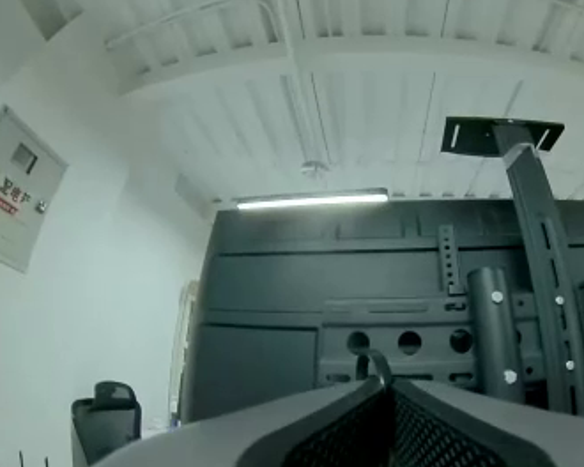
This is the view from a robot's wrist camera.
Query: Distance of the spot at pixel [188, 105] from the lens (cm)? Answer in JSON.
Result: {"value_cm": 187.5}
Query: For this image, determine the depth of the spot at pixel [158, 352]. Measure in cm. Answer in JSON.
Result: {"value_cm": 212.5}
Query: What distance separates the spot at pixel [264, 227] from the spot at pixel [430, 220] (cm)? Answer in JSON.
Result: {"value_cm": 34.2}
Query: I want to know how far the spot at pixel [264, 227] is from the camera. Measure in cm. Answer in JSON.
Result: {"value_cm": 58.4}
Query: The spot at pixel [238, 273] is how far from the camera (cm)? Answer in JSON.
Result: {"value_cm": 54.0}
